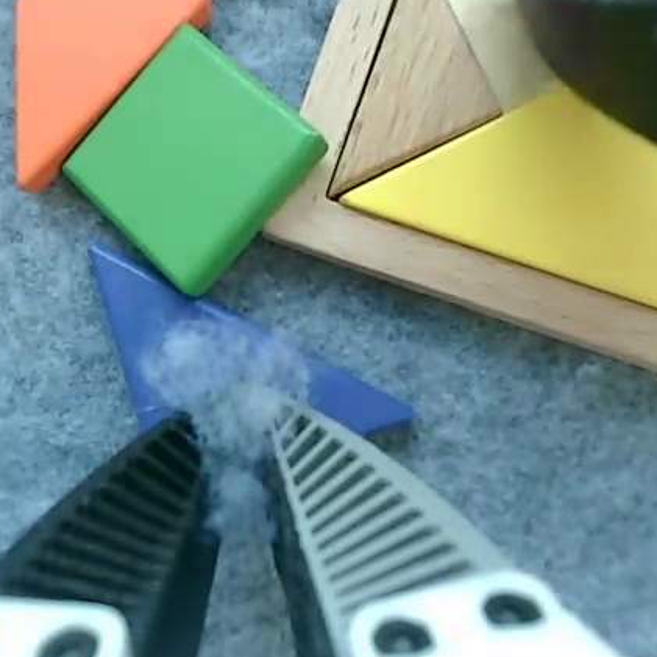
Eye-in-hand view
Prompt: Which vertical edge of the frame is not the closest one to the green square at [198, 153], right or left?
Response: right

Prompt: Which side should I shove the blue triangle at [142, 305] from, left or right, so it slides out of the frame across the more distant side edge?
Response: left

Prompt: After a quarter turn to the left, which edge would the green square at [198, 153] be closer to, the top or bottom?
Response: bottom

